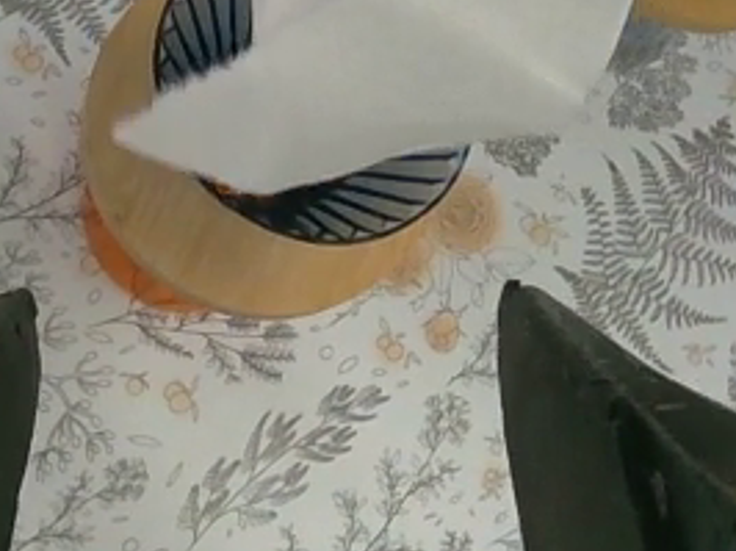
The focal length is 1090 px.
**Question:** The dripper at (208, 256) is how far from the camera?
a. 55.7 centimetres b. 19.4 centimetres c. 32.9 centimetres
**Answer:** c.

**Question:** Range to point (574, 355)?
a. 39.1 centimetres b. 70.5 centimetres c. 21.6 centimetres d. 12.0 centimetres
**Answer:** d.

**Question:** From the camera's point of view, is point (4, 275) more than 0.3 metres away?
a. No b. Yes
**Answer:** b.

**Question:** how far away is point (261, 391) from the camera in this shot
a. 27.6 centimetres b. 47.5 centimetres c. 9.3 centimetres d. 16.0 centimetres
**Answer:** b.

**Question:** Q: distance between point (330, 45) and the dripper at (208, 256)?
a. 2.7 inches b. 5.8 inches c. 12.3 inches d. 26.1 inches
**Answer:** b.

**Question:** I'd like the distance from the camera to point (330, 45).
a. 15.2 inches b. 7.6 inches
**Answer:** b.

